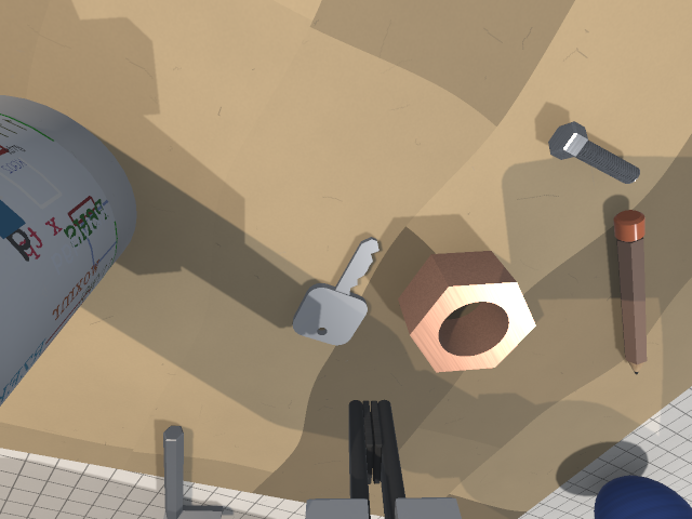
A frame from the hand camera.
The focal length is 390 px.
Taking depth into account, the bolt at pixel <587, 151> and the pencil at pixel <631, 284> are 6.1cm apart.
The 3D distance between the nut at pixel <471, 330> and the spot at <137, 172> comes to 12.7cm.
The segment joining the spot at <306, 399> and the hex key at pixel <176, 480> has a length of 7.6cm.
